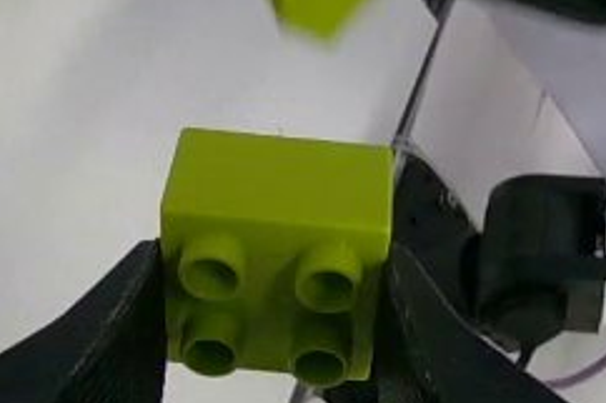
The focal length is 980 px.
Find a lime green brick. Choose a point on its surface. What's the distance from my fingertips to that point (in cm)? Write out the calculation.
Where the fingertips would meet: pixel (273, 260), depth ≈ 14.9 cm
Lime green brick: pixel (274, 224), depth ≈ 12.8 cm
Ahead = object depth - fingertip depth = 12.8 - 14.9 = -2.1 cm
Right of the fingertips ≈ 0.1 cm
Down from the fingertips ≈ -0.7 cm
Straight-line distance = sqrt(ahead^2 + right^2 + down^2) = sqrt((-2.1)^2 + 0.1^2 + (-0.7)^2) = 2.2 cm
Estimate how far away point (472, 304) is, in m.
0.553
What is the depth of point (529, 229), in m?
0.528
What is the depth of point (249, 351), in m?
0.141
